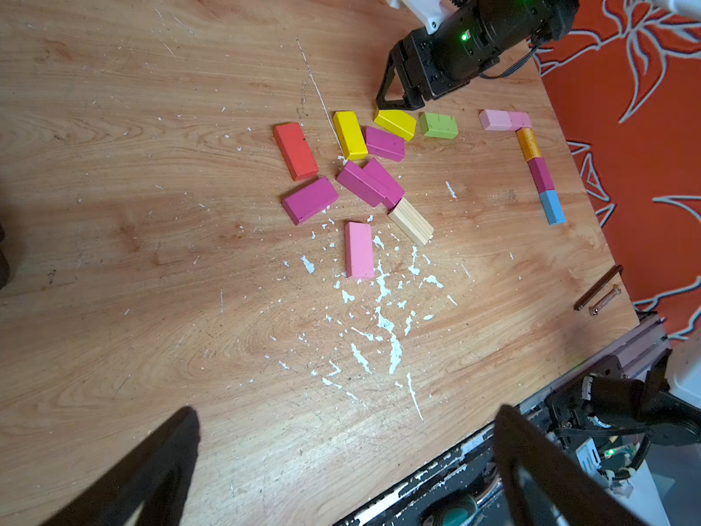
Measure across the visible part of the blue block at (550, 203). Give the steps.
Actual span: about 5.7 cm
Edge pixels: (546, 191), (558, 223)
Span in the image = sqrt((558 - 546)^2 + (223 - 191)^2) = 34 px
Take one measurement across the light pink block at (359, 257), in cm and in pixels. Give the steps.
Actual span: about 6.1 cm
Edge pixels: (358, 222), (360, 278)
Span in the image = sqrt((360 - 358)^2 + (278 - 222)^2) = 56 px
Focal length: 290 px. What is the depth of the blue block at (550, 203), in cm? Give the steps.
Distance = focal length * actual span / span in the image = 290 * 5.7 / 34 = 48.6 cm
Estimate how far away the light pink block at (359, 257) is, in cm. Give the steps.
Distance = focal length * actual span / span in the image = 290 * 6.1 / 56 = 31.6 cm
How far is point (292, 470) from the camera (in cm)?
26.6
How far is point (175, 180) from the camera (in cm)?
28.7
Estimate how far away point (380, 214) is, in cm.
37.6
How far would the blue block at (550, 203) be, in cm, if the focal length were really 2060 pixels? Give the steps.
Distance = focal length * actual span / span in the image = 2060 * 5.7 / 34 = 345.4 cm
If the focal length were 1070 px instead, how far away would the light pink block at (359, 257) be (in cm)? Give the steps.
Distance = focal length * actual span / span in the image = 1070 * 6.1 / 56 = 116.6 cm
